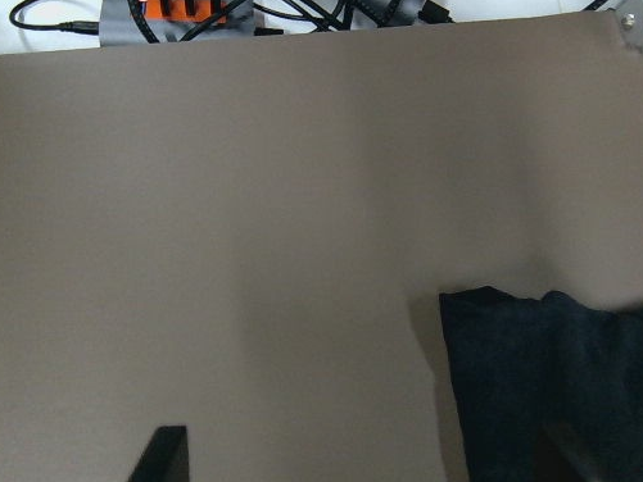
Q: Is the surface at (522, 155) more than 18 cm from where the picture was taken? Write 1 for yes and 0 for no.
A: 1
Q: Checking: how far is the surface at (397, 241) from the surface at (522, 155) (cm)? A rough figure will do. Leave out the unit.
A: 9
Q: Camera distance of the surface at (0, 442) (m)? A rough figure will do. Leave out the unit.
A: 0.26
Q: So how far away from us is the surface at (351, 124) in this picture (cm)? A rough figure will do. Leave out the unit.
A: 32
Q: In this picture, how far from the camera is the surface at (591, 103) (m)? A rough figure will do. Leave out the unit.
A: 0.34
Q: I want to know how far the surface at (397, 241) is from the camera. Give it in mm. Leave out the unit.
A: 309
